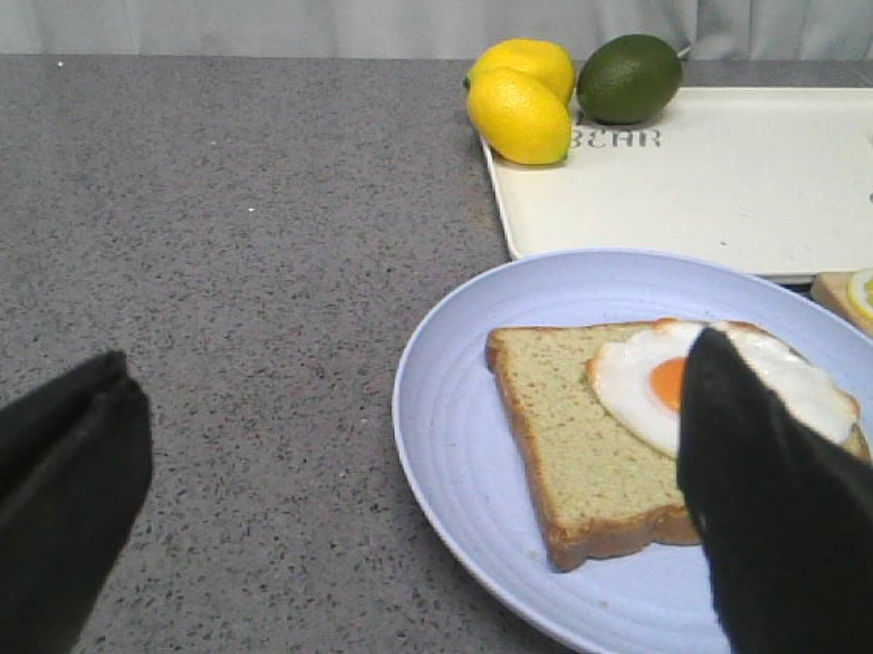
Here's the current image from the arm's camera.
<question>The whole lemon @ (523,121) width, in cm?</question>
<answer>5.4 centimetres</answer>
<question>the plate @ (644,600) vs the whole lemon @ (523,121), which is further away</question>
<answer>the whole lemon</answer>
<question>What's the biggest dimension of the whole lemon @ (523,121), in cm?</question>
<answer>8.4 centimetres</answer>
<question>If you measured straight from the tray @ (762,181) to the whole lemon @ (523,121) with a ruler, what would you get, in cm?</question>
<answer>17.3 centimetres</answer>
